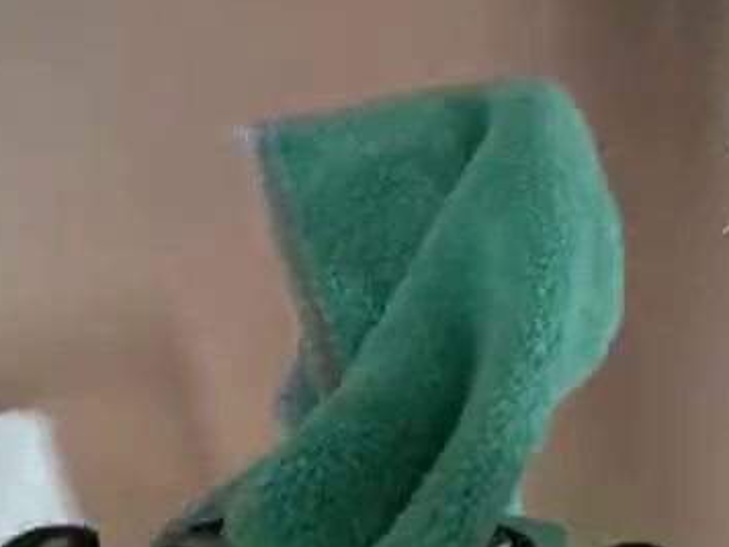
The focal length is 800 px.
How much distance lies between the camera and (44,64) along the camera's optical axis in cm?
33.3

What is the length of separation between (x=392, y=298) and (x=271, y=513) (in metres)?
0.04

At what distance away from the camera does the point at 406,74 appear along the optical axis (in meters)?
0.35

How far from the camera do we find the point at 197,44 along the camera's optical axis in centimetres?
33.5

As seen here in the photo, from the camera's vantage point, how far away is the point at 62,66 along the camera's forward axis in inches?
13.16

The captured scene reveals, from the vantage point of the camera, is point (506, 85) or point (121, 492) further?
point (121, 492)

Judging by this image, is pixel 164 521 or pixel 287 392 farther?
pixel 164 521

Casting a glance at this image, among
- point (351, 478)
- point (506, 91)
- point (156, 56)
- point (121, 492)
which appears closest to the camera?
point (351, 478)

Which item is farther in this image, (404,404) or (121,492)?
(121,492)

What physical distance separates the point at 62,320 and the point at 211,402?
0.08 m

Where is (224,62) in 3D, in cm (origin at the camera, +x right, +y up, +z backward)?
(-5.9, 9.0, -34.0)

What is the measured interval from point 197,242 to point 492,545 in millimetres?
289

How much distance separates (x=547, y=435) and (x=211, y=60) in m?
0.28

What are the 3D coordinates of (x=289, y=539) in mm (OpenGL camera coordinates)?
(-10, -36, -113)

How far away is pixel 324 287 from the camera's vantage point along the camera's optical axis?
147mm

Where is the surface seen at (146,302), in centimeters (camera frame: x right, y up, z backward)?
(-10.0, -1.2, -39.1)

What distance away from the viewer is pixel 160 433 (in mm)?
427

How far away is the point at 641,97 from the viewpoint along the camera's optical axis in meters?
0.37

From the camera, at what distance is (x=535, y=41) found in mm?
349

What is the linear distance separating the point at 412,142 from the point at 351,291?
30mm

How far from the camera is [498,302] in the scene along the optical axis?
12.0 centimetres

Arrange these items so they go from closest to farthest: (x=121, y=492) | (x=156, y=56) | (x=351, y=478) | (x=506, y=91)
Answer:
1. (x=351, y=478)
2. (x=506, y=91)
3. (x=156, y=56)
4. (x=121, y=492)
